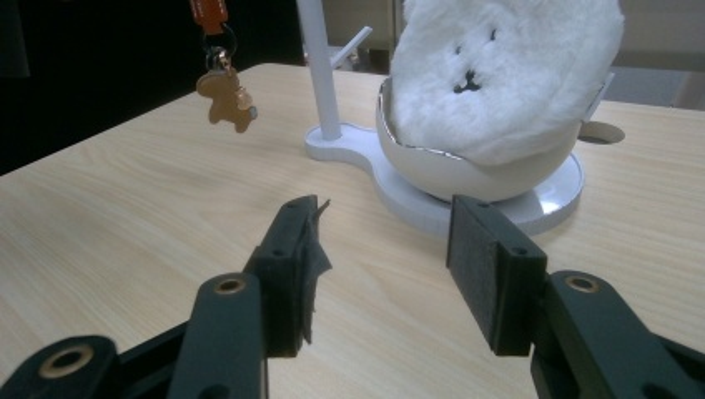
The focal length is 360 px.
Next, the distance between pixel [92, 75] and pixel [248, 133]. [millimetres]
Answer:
470
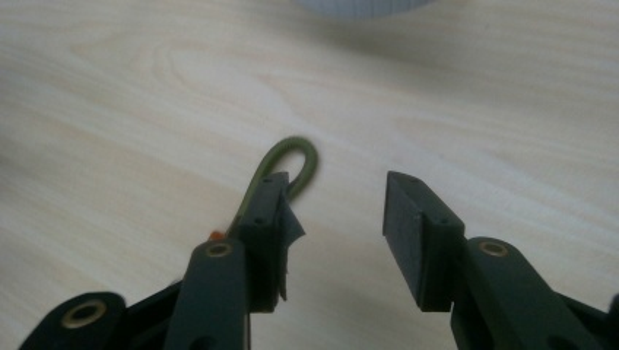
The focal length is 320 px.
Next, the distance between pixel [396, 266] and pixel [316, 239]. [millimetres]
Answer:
42
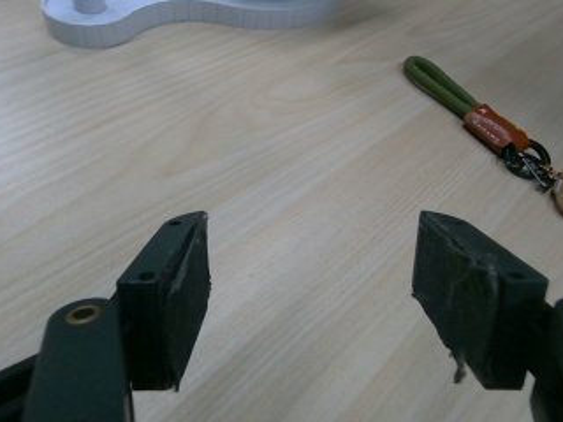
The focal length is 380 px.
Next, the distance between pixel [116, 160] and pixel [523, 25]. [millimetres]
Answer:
390
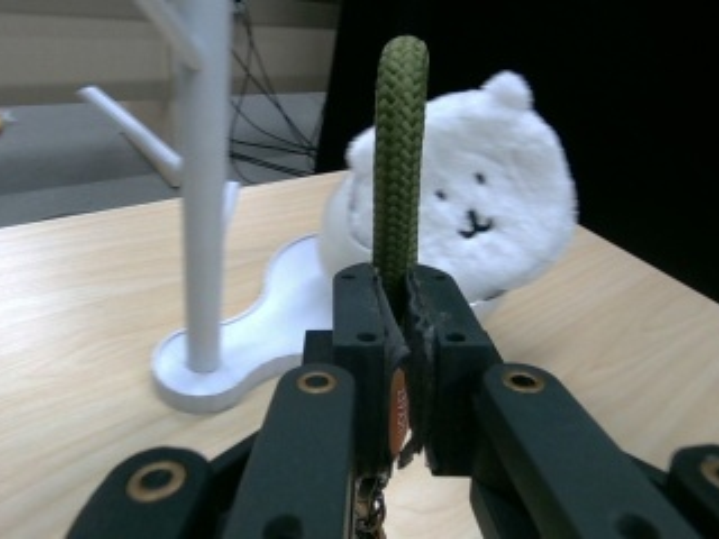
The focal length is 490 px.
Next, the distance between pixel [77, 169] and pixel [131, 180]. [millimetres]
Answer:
194
